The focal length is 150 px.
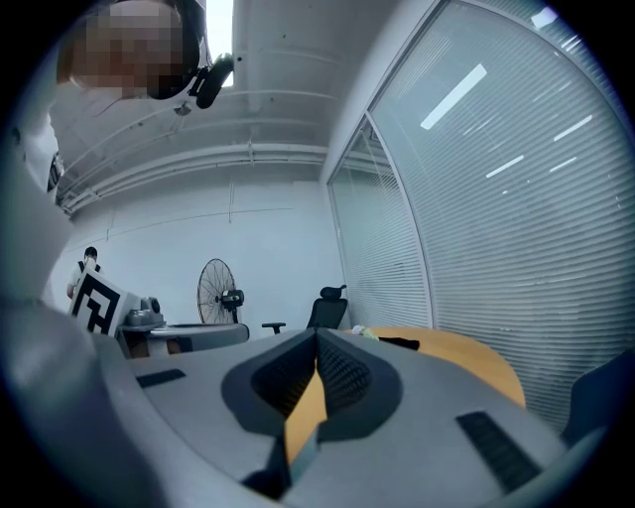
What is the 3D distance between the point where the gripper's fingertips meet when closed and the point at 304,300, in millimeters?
1811

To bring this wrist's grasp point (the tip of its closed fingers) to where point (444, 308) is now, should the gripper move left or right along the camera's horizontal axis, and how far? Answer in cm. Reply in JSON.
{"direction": "right", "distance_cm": 67.5}

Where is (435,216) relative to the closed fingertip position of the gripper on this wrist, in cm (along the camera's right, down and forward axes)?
(62.3, -25.2, 56.1)

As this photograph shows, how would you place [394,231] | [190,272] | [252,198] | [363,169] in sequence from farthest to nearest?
[252,198]
[190,272]
[363,169]
[394,231]

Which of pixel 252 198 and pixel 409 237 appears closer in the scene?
pixel 409 237

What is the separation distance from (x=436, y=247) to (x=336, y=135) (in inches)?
66.64

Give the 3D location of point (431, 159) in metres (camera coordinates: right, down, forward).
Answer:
(0.602, -0.512, 0.613)

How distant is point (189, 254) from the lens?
1597 mm

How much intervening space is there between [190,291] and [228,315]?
786 millimetres

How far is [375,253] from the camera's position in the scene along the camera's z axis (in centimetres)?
120.7

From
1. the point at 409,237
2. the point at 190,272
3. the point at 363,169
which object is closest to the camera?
the point at 409,237

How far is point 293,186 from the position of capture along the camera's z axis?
216.6cm

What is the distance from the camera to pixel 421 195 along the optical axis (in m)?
0.727

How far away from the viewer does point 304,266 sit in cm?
191.9

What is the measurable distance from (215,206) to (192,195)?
47.2 cm

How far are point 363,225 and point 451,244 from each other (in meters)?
0.818

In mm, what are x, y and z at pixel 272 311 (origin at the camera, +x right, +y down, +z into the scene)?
(-580, 702, 1723)

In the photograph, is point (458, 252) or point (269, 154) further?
point (269, 154)

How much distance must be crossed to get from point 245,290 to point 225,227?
0.877 m

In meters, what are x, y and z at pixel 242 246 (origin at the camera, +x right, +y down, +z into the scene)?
(-0.993, -0.096, 1.800)

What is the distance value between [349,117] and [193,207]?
2.307 meters

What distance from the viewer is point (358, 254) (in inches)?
58.22

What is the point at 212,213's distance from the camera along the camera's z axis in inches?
70.19

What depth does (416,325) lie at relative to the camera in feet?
2.644

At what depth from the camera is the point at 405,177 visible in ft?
2.656

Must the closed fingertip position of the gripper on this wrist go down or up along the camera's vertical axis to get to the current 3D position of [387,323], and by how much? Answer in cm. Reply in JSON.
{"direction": "down", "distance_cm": 51.7}
